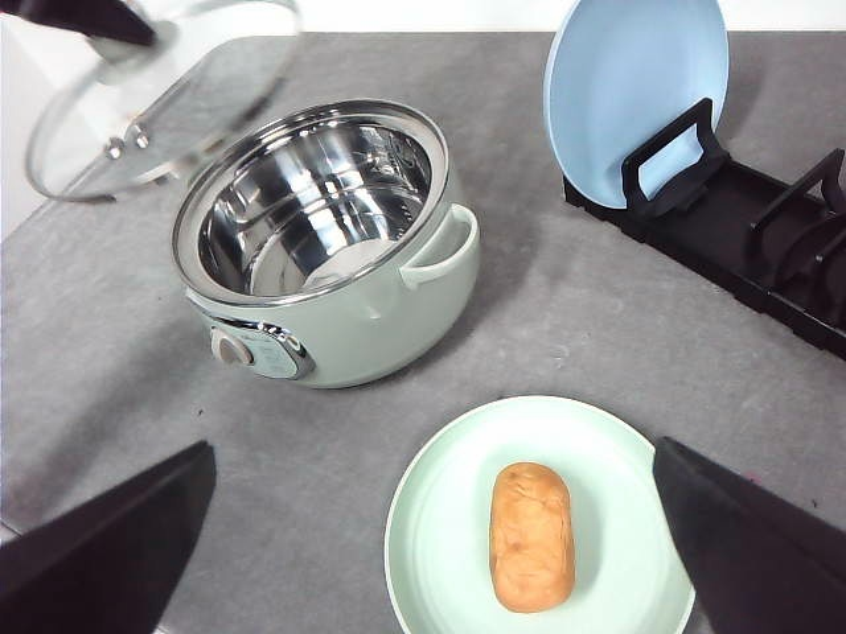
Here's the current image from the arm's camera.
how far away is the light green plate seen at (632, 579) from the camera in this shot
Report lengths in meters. 0.376 m
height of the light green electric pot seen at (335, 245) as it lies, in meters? 0.134 m
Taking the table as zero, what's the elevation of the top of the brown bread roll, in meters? 0.057 m
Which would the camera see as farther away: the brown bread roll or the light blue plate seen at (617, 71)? The light blue plate
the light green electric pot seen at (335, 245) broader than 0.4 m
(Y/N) N
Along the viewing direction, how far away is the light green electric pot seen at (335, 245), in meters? 0.604 m
